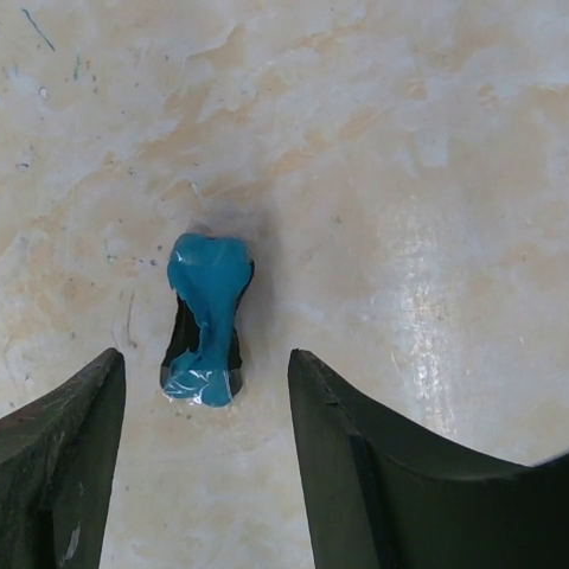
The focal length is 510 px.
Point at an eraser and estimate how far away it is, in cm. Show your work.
Pixel: (209, 318)
Opposite edges: (195, 402), (214, 236)
Apparent size = √((214 − 195)² + (402 − 236)²) = 167 px
Physical size ≈ 7.2 cm
Depth = focal length × physical size ÷ apparent size = 510 × 7.2 ÷ 167 = 22.0 cm
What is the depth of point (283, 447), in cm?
24.4
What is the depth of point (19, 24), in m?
0.237
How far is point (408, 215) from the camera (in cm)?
22.4
